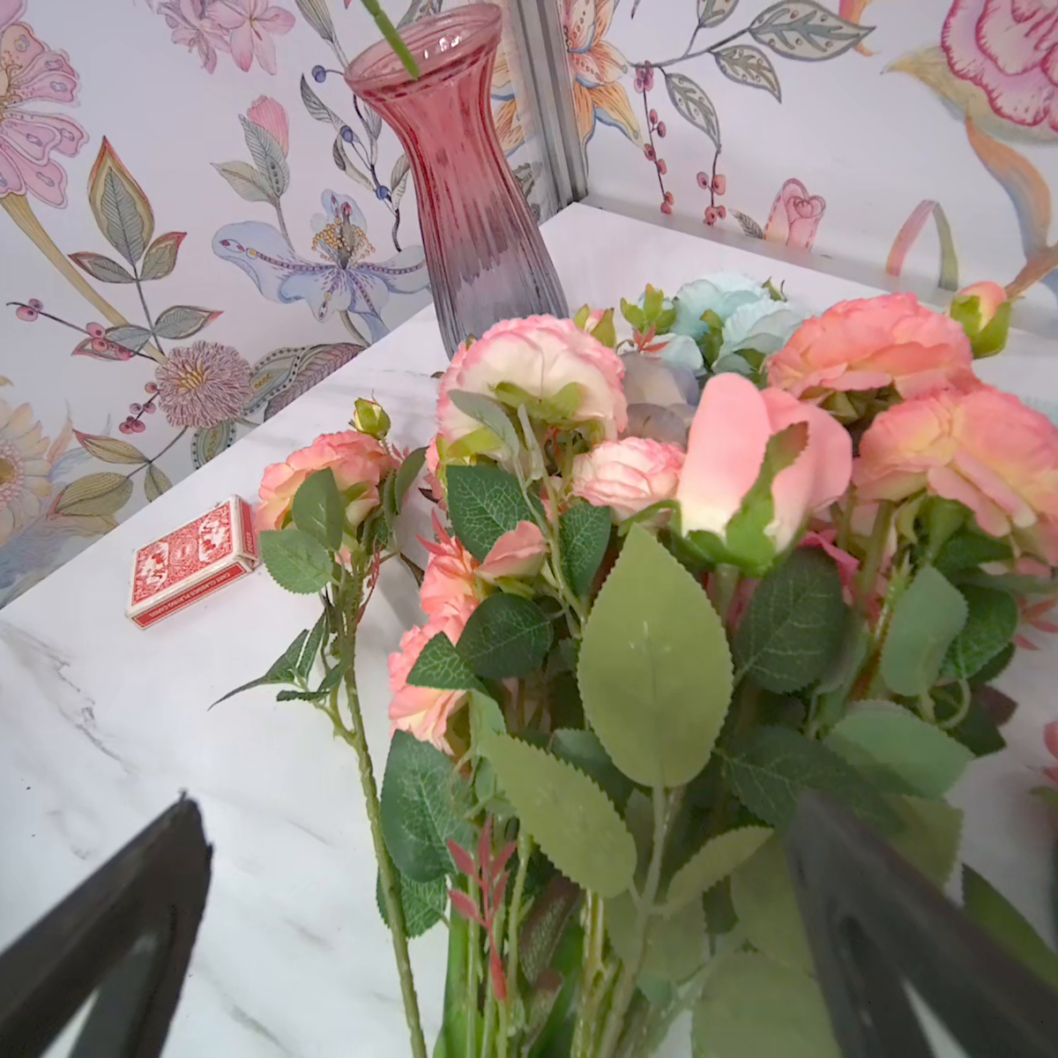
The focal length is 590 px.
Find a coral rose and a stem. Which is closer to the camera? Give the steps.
Coral rose: pixel (969, 446), depth ~ 19.9 cm
Stem: pixel (17, 204), depth ~ 44.3 cm
Depths: 19.9 < 44.3
Answer: coral rose
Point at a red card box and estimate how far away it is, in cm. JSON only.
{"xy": [211, 553], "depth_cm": 43.3}
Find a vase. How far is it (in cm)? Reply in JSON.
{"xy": [488, 258], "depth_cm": 39.6}
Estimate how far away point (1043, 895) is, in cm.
20.6
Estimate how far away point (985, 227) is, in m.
0.382
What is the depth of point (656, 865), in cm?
15.9
